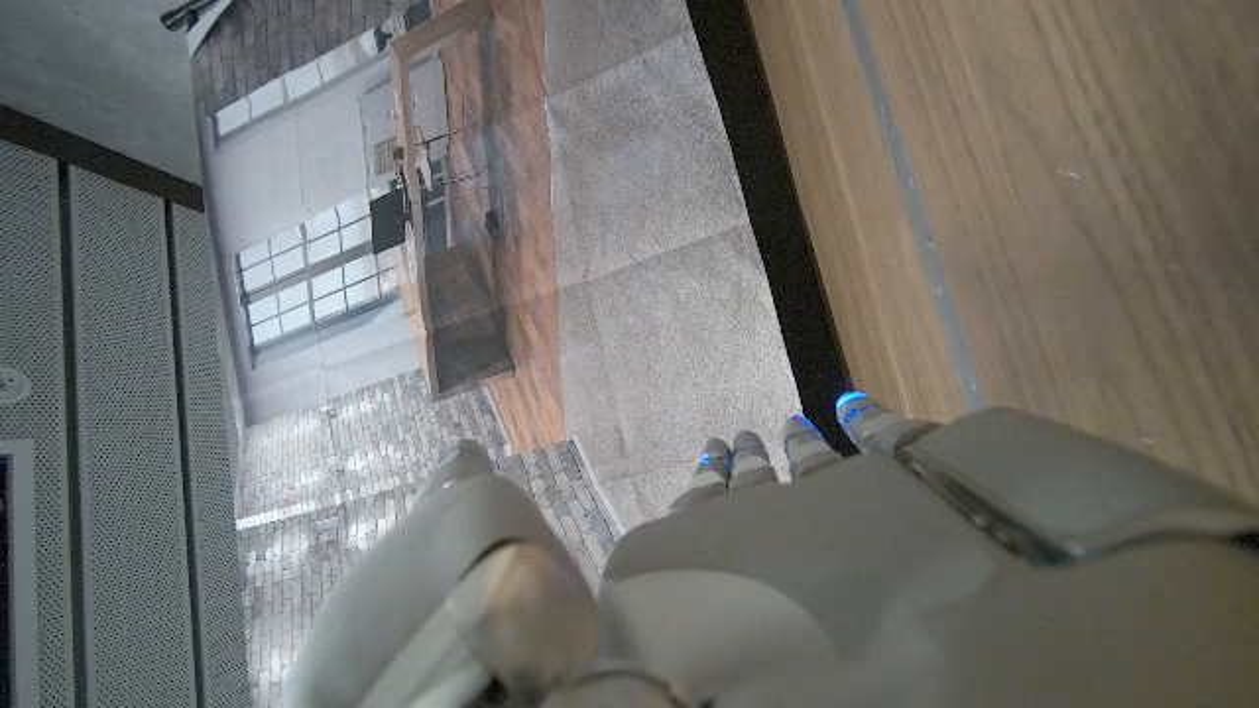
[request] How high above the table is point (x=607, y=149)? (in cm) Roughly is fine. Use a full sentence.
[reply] Relative to the table, the height of point (x=607, y=149) is 20 cm.
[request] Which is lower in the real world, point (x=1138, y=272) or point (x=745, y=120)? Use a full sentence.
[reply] The one that's lower is point (x=1138, y=272).
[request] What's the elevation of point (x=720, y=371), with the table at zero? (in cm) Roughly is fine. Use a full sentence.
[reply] Measured up from the table, point (x=720, y=371) is at 13 cm.
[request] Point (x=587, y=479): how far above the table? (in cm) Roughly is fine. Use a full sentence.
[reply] Point (x=587, y=479) is 30 cm above the table.
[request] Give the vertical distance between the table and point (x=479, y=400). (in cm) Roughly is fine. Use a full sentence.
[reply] Relative to the table, the height of point (x=479, y=400) is 42 cm.
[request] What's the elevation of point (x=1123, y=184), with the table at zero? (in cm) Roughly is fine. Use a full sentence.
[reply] Relative to the table, the height of point (x=1123, y=184) is 0 cm.
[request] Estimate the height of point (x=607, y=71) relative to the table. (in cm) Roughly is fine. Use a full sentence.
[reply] Point (x=607, y=71) is 18 cm above the table.
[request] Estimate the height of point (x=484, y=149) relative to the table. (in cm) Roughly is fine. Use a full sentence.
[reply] Point (x=484, y=149) is 36 cm above the table.
